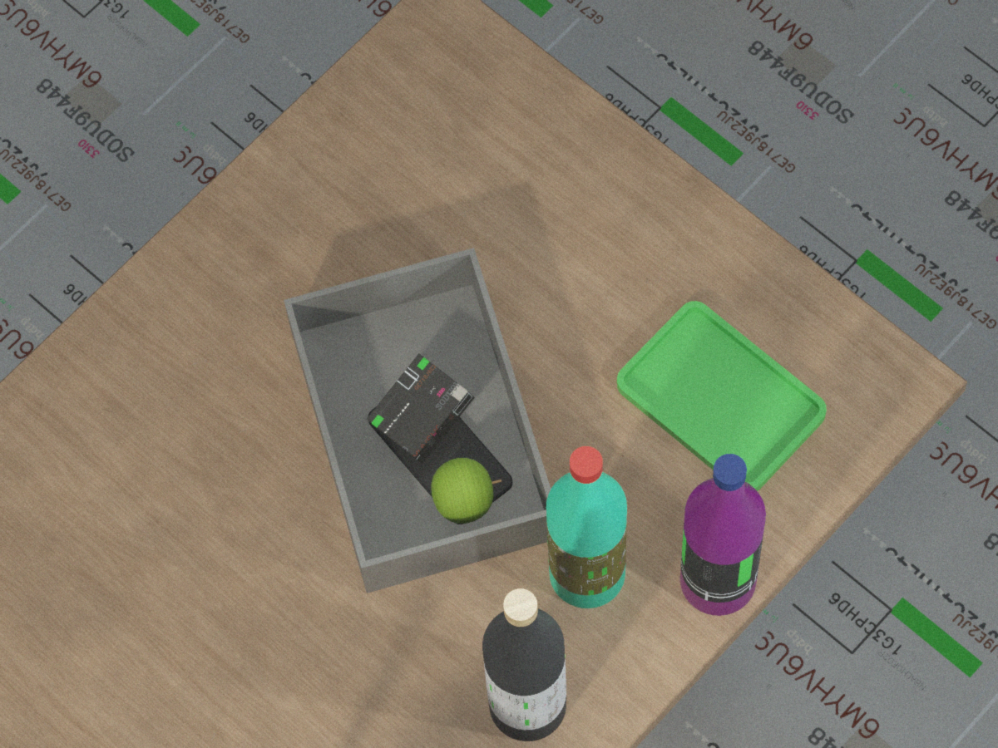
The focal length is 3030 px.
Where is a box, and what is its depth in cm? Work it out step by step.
Location: (420, 408)
Edges: (394, 440), (446, 375)
Size in pixels = √((446 - 394)² + (440 - 375)²) = 83 px
True size ≈ 8.4 cm
Depth = focal length · true size / size in pixels = 3030 · 8.4 / 83 = 306.7 cm
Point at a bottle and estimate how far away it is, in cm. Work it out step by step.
Location: (722, 539)
Edges: (683, 531), (761, 537)
Size in pixels = √((761 - 683)² + (537 - 531)²) = 78 px
True size ≈ 7.4 cm
Depth = focal length · true size / size in pixels = 3030 · 7.4 / 78 = 287.5 cm
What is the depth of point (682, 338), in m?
3.115
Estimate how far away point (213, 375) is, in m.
3.118
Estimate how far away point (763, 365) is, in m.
3.100
